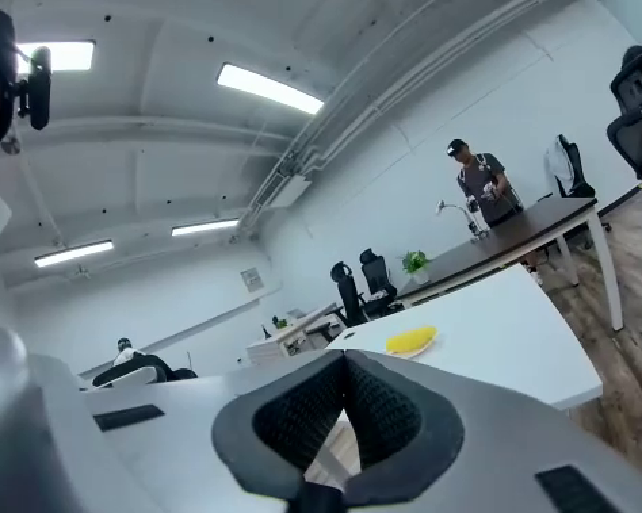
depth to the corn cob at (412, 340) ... 52.9 centimeters
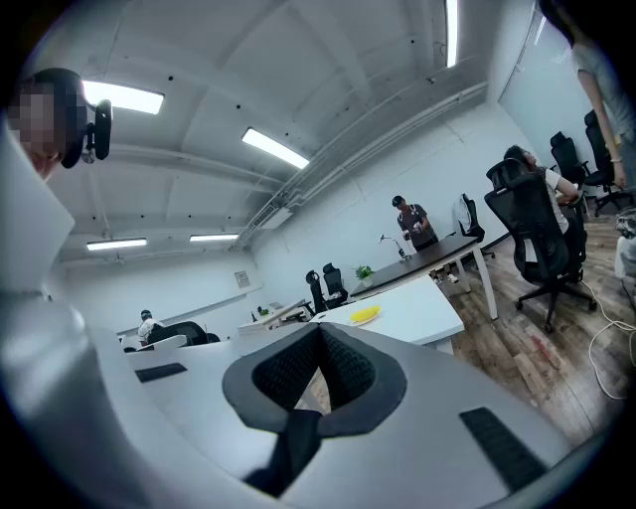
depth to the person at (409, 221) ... 214.3 centimeters
